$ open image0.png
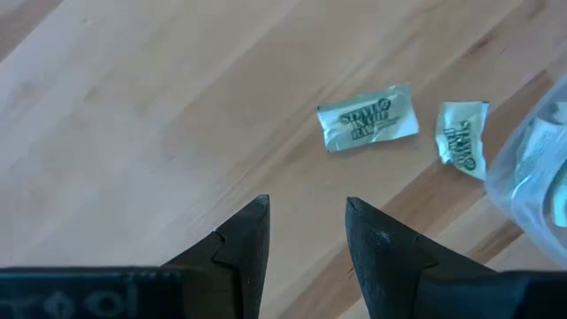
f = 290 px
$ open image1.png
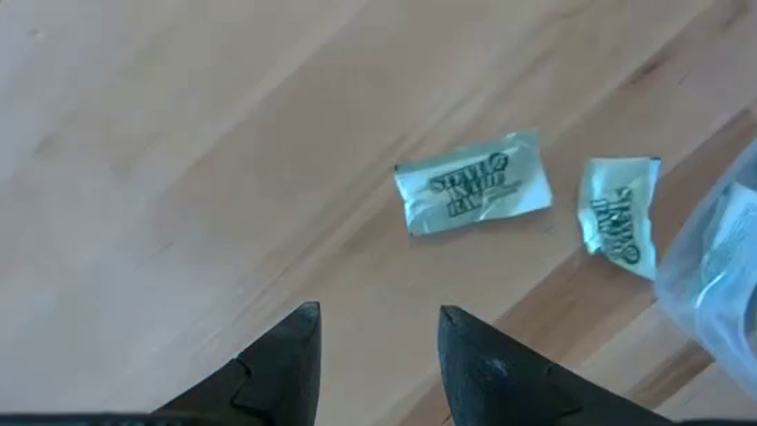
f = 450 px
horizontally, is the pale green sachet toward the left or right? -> Right.
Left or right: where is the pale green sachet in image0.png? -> Right.
